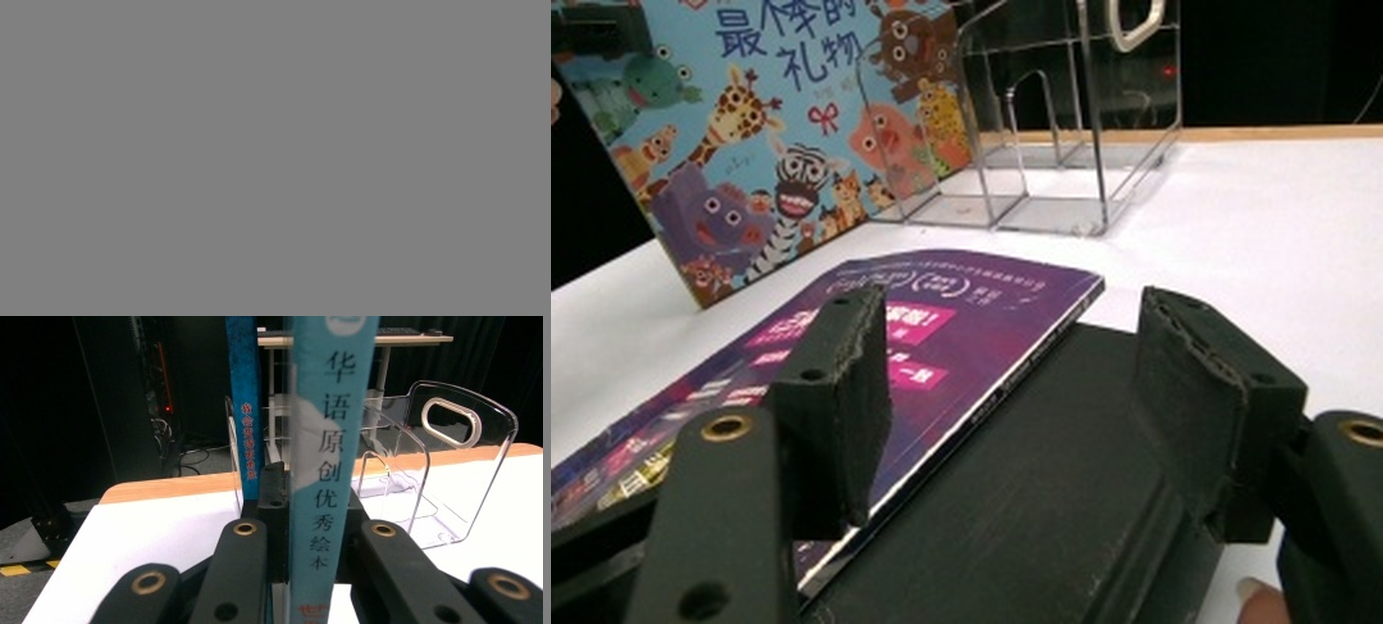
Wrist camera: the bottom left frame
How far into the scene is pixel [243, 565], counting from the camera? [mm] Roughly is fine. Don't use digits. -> sixty millimetres
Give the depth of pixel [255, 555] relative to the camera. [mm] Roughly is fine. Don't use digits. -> sixty-four millimetres
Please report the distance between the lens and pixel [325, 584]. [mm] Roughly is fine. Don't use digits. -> seventy-three millimetres
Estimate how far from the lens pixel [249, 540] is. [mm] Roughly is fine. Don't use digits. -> sixty-nine millimetres
